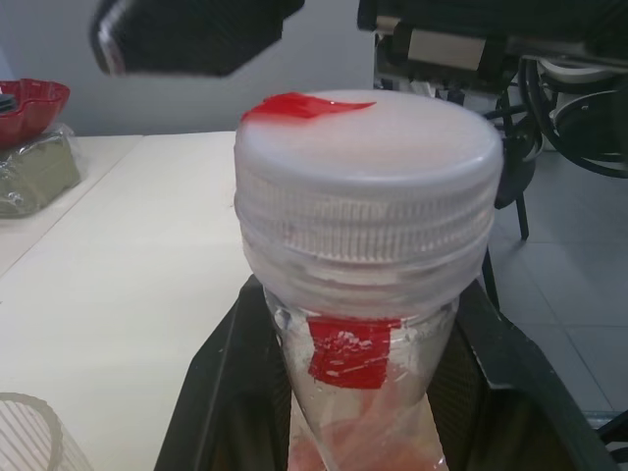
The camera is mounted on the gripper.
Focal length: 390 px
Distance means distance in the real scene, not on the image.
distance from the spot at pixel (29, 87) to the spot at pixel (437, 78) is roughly 605mm
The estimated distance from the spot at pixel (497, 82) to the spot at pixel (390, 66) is 29mm.
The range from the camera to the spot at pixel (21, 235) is 400mm.
